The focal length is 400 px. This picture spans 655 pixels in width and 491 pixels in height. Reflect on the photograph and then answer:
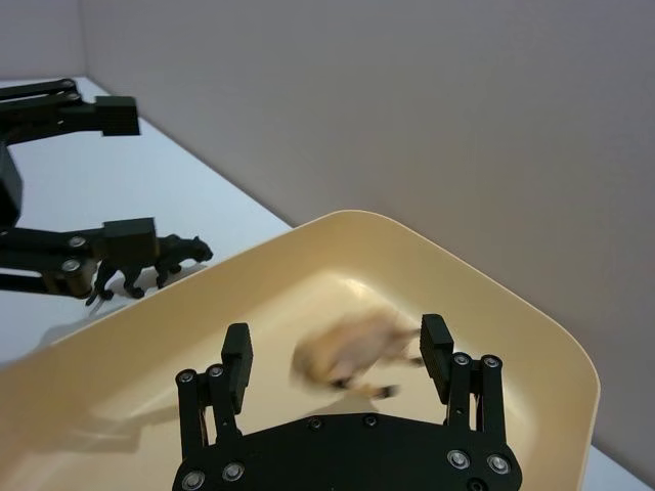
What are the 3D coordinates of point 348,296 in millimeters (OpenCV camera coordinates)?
(23, 49, 393)

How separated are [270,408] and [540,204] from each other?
24.5 centimetres

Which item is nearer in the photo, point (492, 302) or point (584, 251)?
point (584, 251)

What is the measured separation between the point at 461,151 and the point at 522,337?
159mm

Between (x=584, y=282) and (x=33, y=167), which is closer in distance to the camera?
(x=584, y=282)

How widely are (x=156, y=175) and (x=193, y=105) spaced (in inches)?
3.93

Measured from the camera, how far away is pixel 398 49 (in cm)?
30.8

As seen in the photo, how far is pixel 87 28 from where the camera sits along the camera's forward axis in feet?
1.94

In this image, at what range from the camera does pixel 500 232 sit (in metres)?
0.32

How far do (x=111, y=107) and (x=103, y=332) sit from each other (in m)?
0.13

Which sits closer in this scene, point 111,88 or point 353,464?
point 353,464

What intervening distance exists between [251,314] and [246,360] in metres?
0.18

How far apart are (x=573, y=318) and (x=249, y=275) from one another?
25.3 centimetres

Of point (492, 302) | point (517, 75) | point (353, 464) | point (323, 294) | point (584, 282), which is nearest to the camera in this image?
point (353, 464)

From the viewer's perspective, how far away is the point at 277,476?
10.9 cm

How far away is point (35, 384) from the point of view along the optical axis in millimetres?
213

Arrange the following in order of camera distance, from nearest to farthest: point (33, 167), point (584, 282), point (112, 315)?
1. point (112, 315)
2. point (584, 282)
3. point (33, 167)

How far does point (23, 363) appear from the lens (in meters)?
0.20

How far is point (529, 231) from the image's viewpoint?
30.1 centimetres

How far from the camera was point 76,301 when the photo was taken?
0.33 metres

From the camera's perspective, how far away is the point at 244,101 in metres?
0.44

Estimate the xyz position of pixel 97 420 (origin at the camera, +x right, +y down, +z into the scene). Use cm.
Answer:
(-14.3, 11.0, 25.2)

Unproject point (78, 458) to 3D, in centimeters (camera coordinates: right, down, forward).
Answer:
(-14.6, 12.7, 23.7)
